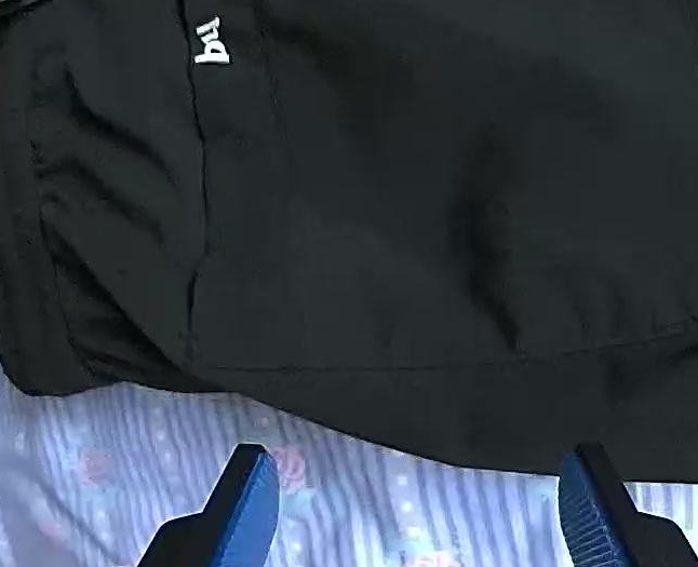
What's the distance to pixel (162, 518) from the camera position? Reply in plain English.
Measured from the camera, pixel (162, 518) is 255 millimeters away.
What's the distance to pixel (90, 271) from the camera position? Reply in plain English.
Measured from the camera, pixel (90, 271) is 208 millimeters away.
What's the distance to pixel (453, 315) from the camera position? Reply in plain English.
Measured from the camera, pixel (453, 315) is 174 millimeters away.
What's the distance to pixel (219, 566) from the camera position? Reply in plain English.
Measured from the camera, pixel (219, 566) is 85 millimeters away.
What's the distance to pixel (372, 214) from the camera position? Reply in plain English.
Measured from the camera, pixel (372, 214) is 184 millimeters away.
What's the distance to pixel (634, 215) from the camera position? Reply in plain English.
Measured from the camera, pixel (634, 215) is 153 millimeters away.
